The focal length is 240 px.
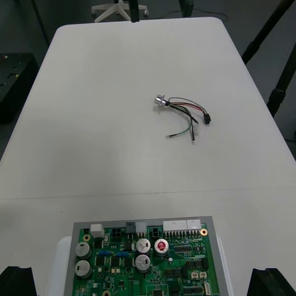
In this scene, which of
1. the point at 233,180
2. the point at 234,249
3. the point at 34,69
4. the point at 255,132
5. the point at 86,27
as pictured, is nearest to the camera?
the point at 234,249

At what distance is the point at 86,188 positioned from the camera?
0.540 m

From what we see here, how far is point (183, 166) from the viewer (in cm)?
57.3

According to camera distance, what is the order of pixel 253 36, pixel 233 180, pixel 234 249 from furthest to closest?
pixel 253 36 → pixel 233 180 → pixel 234 249

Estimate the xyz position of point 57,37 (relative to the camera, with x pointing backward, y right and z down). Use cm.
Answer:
(-105.1, -38.9, -47.7)

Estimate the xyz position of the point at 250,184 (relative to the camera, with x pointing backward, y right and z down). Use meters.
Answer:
(-0.536, 0.227, 0.080)

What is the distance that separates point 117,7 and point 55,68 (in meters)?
2.220

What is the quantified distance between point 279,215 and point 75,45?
3.078ft

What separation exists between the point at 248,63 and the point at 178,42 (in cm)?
156.3

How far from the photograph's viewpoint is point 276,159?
0.579 m

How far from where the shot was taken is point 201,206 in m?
0.503

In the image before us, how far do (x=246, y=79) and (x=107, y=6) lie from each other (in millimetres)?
2589

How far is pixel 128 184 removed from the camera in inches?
21.48

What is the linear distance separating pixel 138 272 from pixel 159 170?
0.298 m

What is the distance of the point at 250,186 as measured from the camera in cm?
53.0

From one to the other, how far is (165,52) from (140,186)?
60.0 cm

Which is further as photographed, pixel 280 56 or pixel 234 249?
pixel 280 56

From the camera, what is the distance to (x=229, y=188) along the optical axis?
53.0 cm

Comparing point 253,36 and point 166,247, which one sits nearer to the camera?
point 166,247

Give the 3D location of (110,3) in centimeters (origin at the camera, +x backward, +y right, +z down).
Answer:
(-283.5, -43.1, -166.0)

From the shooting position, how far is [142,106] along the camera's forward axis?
72.3 centimetres

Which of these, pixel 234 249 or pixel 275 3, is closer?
pixel 234 249

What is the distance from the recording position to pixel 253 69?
2201mm
